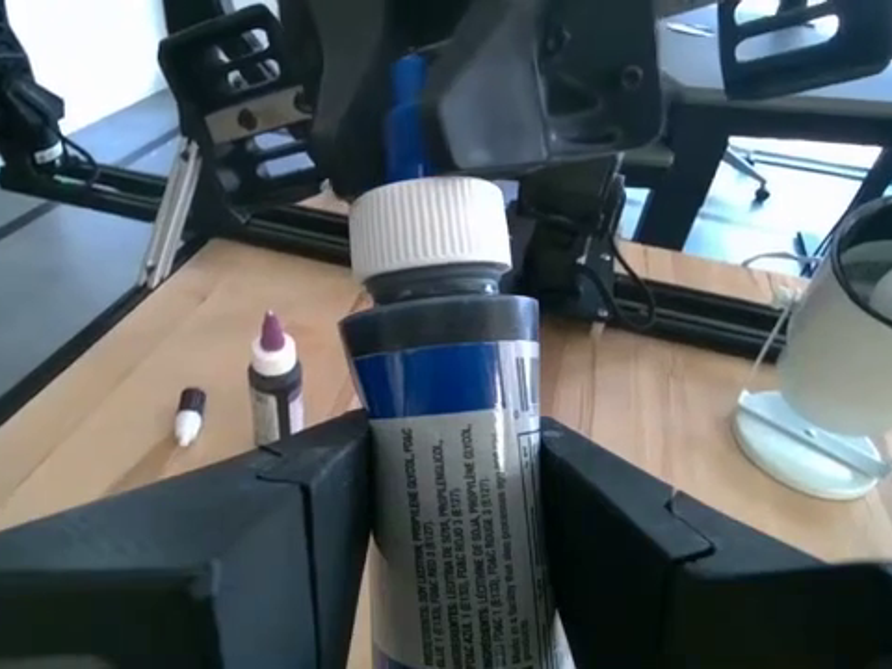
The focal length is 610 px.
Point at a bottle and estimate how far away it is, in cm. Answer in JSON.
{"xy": [439, 344], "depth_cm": 8.9}
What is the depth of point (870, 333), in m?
0.350
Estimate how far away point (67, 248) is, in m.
2.272
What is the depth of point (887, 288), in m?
0.356
